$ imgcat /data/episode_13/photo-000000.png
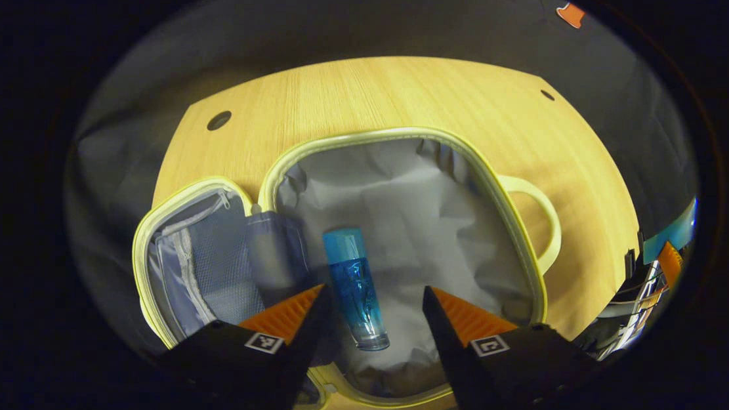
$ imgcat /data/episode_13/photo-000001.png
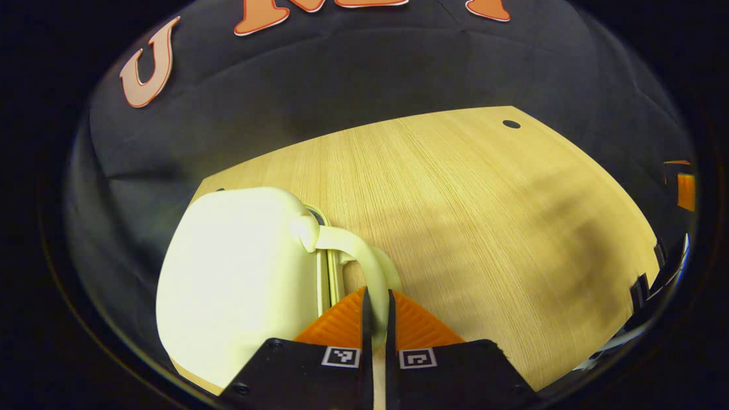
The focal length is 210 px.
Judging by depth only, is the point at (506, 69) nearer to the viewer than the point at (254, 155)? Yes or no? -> yes
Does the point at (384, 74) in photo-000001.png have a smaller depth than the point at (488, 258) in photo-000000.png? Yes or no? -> no
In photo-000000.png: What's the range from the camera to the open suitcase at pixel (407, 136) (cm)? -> approx. 22 centimetres
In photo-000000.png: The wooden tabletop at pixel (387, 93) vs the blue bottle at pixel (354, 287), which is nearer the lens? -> the blue bottle
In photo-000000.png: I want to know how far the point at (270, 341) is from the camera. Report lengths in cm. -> approx. 7 centimetres
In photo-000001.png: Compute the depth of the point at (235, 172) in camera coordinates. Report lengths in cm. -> approx. 56 centimetres
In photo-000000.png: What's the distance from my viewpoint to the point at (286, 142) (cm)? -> approx. 29 centimetres
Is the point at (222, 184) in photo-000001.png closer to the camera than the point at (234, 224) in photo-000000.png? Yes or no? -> no
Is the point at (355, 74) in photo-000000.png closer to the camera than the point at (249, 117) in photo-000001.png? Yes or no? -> yes
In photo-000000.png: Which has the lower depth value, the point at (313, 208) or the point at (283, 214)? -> the point at (283, 214)
